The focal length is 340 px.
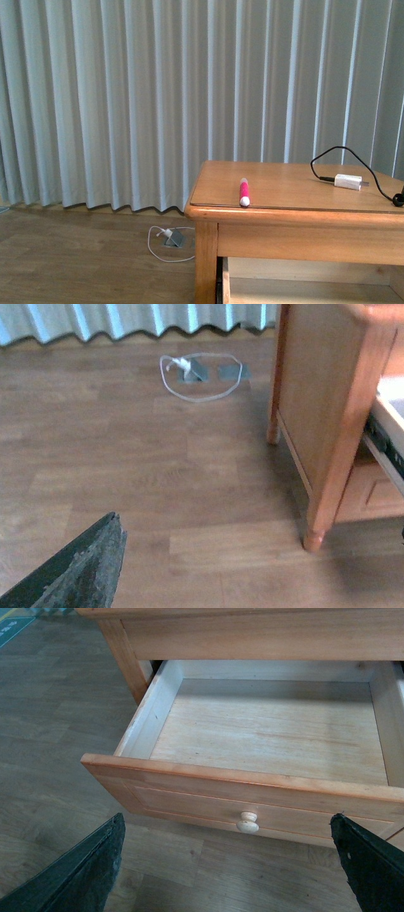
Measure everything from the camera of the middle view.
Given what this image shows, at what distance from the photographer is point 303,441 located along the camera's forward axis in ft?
2.231

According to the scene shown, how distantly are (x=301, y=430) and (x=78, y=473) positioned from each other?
596 mm

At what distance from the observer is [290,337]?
2.287ft

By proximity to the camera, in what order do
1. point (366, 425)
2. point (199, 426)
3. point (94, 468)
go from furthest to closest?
point (199, 426) → point (94, 468) → point (366, 425)

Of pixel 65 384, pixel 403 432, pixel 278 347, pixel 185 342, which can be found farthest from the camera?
pixel 185 342

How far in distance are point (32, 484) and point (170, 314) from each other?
95.2 cm

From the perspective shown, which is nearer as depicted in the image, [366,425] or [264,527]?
[366,425]

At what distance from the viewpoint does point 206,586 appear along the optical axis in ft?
2.200

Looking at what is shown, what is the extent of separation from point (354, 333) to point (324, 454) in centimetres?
20.0

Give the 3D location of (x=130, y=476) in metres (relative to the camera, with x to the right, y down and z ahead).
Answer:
(-0.189, 0.053, 0.920)

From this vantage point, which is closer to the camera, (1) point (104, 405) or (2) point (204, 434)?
(2) point (204, 434)

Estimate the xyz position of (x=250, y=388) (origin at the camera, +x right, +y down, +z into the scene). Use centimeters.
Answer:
(17.5, -24.0, 121.4)

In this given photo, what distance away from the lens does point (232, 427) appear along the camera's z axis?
104.9 centimetres

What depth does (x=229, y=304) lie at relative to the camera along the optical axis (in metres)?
1.447

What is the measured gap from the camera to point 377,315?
1.144ft

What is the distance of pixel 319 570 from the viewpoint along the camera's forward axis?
0.676 metres

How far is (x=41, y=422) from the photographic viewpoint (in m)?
1.112

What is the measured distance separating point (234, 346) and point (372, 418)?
1.107 m

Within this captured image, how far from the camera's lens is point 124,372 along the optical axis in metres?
1.336

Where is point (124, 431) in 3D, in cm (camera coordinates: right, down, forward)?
(-23.4, -7.4, 106.1)

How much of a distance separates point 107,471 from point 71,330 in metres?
0.888

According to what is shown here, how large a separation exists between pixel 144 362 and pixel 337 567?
1.057m

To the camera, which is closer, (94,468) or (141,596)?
(141,596)
